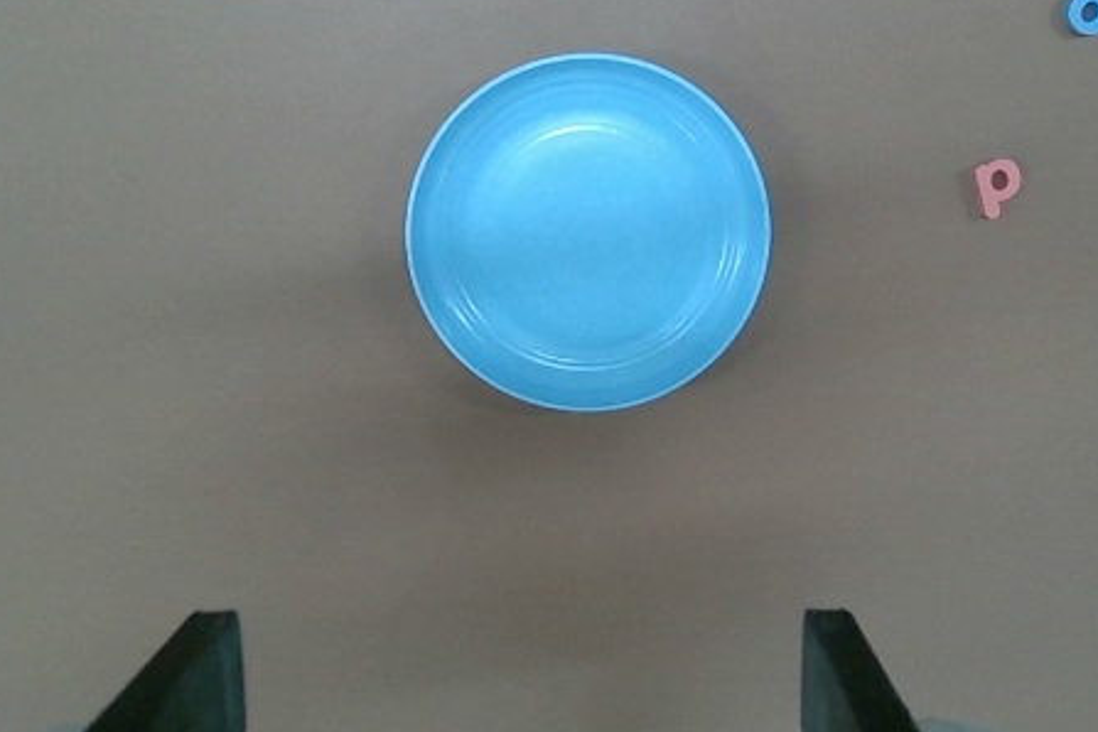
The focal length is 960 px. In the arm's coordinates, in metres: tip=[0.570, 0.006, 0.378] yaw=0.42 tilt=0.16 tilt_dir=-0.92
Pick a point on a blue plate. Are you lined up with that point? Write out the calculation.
Blue plate: at (590, 200)
Spot straight below the gripper: (540, 217)
Error right in the image ≈ 0.028 m
Error up in the image ≈ 0.008 m
Image right, in the arm's axes = (cos(yaw), sin(yaw)) = (cos(0.42), sin(0.42)) = (0.913, 0.408)
Image up, in the arm's axes = (-sin(yaw), cos(yaw)) = (-0.408, 0.913)
Move = error right · image right + error up · image up = 0.028 · (0.913, 0.408) + 0.008 · (-0.408, 0.913) = (0.022, 0.019) m
New position = tip + move = (0.570, 0.006) + (0.022, 0.019) = (0.592, 0.025) m
Length of the move = √(0.022² + 0.019²) = 0.029 m
Lined up (within 0.02 m)? 0.029 ≥ 0.02, so no
